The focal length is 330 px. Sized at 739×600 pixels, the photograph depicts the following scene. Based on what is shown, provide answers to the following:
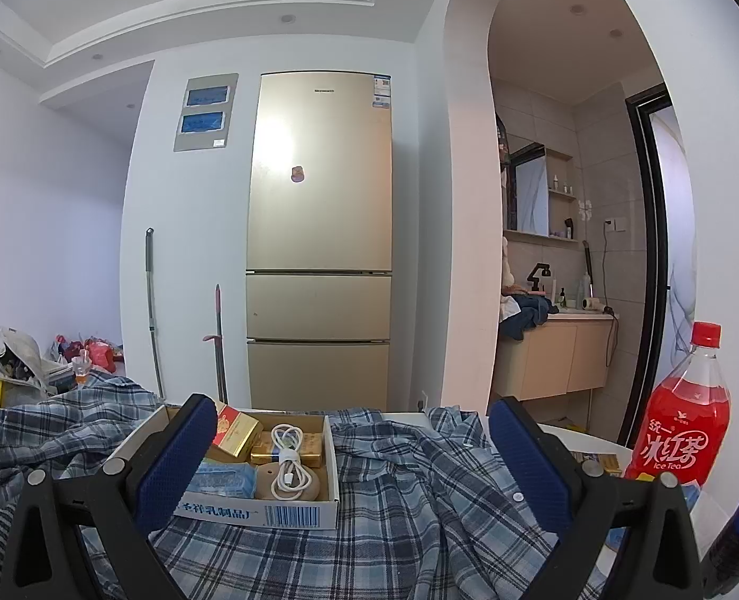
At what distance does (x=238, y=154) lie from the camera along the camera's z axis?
1.538m

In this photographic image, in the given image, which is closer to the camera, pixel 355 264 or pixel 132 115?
pixel 355 264

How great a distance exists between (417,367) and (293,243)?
37.47 inches

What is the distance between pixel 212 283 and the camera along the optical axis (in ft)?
5.191

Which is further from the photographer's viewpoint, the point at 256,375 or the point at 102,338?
the point at 102,338

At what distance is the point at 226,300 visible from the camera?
1599 mm

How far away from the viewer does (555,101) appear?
1759 mm

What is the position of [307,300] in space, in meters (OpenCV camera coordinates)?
(-0.222, 0.000, 1.145)

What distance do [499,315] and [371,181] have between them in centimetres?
77.2

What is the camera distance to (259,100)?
104.9 cm

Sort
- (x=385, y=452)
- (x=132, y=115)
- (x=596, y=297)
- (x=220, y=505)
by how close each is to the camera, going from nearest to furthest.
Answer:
1. (x=220, y=505)
2. (x=385, y=452)
3. (x=596, y=297)
4. (x=132, y=115)

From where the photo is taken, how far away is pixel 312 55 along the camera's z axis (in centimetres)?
154.1

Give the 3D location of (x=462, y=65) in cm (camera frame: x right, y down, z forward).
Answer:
(46.3, -111.9, 121.2)

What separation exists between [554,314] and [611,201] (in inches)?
39.42

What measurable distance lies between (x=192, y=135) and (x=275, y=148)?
2.822ft

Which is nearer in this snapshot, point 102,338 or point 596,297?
point 596,297

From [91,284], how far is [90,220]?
66.2 cm

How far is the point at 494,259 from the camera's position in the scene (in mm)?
1311

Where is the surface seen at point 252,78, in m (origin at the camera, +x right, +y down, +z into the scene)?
(-0.669, -1.314, 1.500)

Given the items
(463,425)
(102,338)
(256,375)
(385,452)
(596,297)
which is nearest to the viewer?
(385,452)

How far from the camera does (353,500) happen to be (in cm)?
29.7

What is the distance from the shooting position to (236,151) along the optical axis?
5.036 feet

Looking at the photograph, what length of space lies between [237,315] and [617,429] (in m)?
2.330
